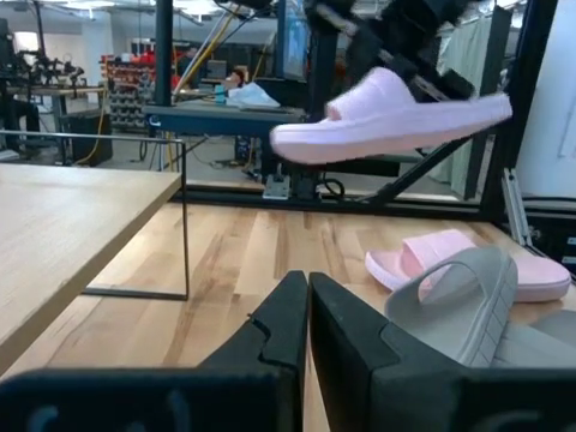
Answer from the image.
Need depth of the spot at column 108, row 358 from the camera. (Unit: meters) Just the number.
0.342
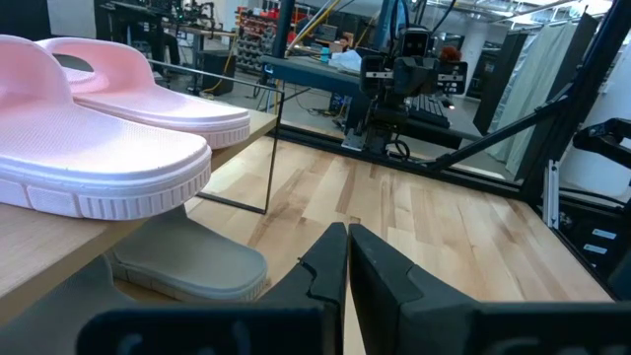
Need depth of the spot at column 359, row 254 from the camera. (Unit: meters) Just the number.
0.084
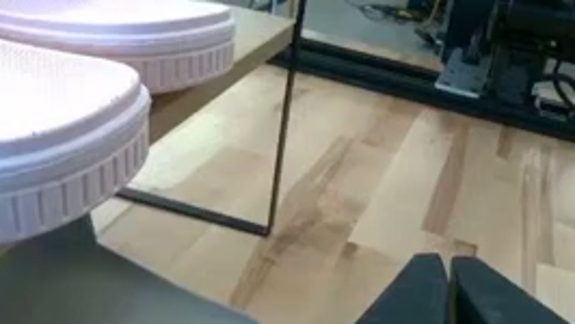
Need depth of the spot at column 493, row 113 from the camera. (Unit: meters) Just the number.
0.716
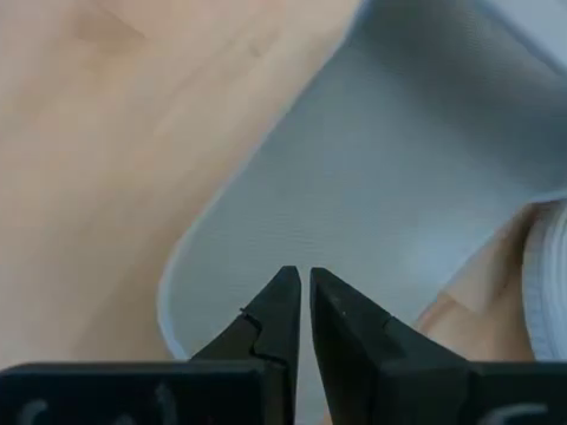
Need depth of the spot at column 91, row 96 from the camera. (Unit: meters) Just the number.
0.184
